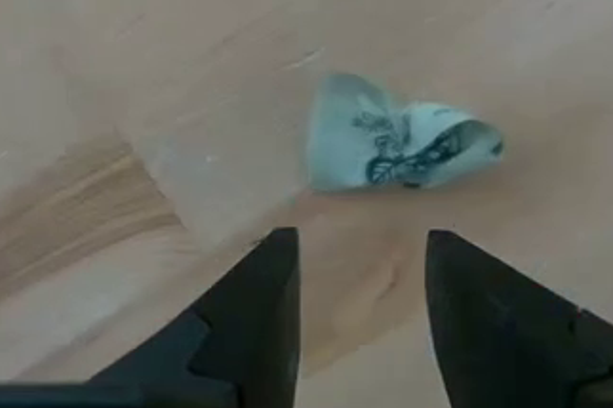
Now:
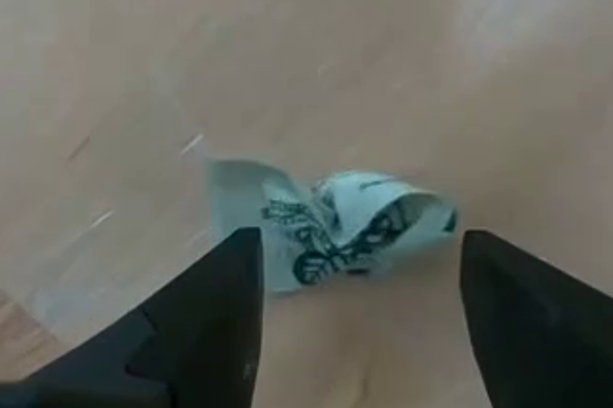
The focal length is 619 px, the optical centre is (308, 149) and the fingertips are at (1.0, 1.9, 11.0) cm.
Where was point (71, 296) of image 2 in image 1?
[183, 160]
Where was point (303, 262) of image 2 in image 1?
[375, 164]
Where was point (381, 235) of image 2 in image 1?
[440, 153]
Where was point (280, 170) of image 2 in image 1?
[377, 87]
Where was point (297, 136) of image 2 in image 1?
[396, 64]
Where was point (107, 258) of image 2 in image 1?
[221, 133]
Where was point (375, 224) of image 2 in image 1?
[438, 142]
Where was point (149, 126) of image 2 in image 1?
[283, 36]
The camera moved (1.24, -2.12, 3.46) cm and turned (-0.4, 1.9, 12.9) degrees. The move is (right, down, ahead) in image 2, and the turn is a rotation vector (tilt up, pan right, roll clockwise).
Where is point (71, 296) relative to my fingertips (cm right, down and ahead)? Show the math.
In image 1: (183, 160)
Lens distortion: small
Without the rotation = (183, 160) rotated by (0.4, -1.9, -12.9) degrees = (167, 186)
Parallax in y = 186 - 296 = -110 px
Pixels from centre = 186 - 149 = 37 px
Depth = (focal length · move down - pixels from centre · move ahead) / parallax = (619 · (-2.12) - 37 · 3.46) / (-110) = (-1312.28 - 128.02) / (-110) = -1440.3 / (-110) = 13.1 cm
Right of the camera = (x - centre x) · depth / focal length = (71 - 308) · 13.1 / 619 = -5.0 cm
Down from the camera = (y - centre y) · depth / focal length = (296 - 149) · 13.1 / 619 = 3.1 cm
Offset = (right, down, depth) - fingertips = (-5.0, 3.1, 13.1) - (1.0, 1.9, 11.0) = (-6.0, 1.2, 2.1) cm
Between the fingers? no
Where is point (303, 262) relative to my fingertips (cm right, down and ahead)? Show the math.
In image 1: (375, 164)
Lens distortion: small
Without the rotation = (375, 164) rotated by (0.4, -1.9, -12.9) degrees = (356, 147)
Parallax in y = 147 - 262 = -115 px
Pixels from centre = 147 - 149 = -2 px
Depth = (focal length · move down - pixels from centre · move ahead) / parallax = (619 · (-2.12) - (-2) · 3.46) / (-115) = (-1312.28 - (-6.92)) / (-115) = -1305.36 / (-115) = 11.4 cm
Right of the camera = (x - centre x) · depth / focal length = (303 - 308) · 11.4 / 619 = -0.1 cm
Down from the camera = (y - centre y) · depth / focal length = (262 - 149) · 11.4 / 619 = 2.1 cm
Offset = (right, down, depth) - fingertips = (-0.1, 2.1, 11.4) - (1.0, 1.9, 11.0) = (-1.1, 0.2, 0.4) cm
Between the fingers? yes
